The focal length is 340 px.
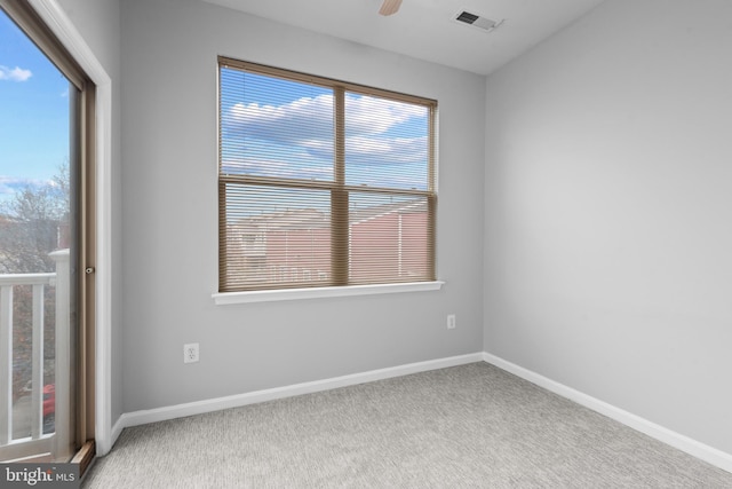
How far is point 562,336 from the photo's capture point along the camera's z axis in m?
2.68

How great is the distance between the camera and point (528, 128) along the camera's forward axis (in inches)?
116

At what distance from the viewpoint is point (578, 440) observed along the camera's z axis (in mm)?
2029

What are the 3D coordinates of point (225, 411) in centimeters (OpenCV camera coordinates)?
(-96, 115, 237)

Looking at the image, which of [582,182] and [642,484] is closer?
[642,484]

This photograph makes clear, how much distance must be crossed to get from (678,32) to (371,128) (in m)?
2.01

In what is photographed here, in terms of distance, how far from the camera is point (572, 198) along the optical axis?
2.61m

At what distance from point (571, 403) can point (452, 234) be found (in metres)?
1.60

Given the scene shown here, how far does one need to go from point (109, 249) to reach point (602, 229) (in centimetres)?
308

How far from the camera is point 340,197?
282 centimetres

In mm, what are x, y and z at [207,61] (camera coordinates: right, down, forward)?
(-1078, -1245, 2346)

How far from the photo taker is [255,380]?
2510 millimetres

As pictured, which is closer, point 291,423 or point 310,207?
point 291,423

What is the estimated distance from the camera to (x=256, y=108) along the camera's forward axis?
8.32 feet

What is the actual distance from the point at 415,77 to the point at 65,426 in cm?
333

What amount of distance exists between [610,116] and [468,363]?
7.65ft

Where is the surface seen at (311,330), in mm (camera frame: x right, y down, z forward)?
(-424, 669, 2689)

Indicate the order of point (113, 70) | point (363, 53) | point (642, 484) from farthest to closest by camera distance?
point (363, 53) > point (113, 70) > point (642, 484)

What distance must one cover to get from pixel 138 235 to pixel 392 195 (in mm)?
1918

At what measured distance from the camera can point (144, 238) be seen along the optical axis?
7.27 feet

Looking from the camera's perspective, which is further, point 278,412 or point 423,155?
point 423,155

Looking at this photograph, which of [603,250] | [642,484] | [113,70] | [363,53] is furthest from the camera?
[363,53]

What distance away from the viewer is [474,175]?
3.33 metres
